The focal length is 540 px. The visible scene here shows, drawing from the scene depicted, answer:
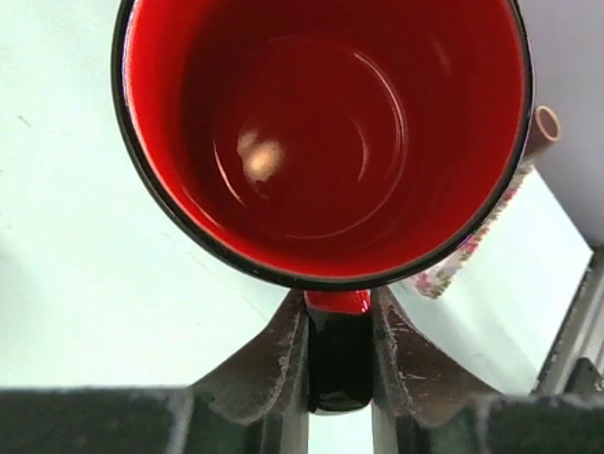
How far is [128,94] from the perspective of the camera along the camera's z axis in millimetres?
108

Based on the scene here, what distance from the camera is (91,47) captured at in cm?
40.4

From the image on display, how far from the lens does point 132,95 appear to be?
10.8 cm

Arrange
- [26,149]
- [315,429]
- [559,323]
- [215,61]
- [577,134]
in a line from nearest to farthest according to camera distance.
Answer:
[215,61], [26,149], [315,429], [559,323], [577,134]

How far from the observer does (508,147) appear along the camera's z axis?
0.382ft

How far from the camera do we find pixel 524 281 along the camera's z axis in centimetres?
59.1

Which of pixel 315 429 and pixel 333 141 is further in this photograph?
pixel 315 429

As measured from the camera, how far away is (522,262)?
1.965ft

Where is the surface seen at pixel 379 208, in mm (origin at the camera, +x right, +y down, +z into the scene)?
(24, -6, 168)

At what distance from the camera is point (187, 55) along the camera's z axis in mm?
134

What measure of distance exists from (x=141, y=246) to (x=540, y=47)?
53.7cm

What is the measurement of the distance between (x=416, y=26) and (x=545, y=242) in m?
0.57

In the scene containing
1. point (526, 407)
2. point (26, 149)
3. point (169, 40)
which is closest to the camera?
point (526, 407)

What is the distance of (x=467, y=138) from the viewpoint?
136mm

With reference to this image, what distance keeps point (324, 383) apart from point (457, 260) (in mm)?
428

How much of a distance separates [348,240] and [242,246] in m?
0.06

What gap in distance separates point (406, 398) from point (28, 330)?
1.018 ft

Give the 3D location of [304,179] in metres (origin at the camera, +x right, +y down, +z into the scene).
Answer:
(0.001, -0.015, 0.167)

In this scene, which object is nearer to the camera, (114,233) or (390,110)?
(390,110)

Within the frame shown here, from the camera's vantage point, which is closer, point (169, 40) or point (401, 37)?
point (169, 40)

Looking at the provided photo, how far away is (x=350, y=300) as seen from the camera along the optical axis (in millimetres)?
125

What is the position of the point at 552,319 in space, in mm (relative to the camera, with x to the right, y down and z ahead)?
(290, 108, 596)

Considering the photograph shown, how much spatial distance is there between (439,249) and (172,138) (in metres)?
0.07
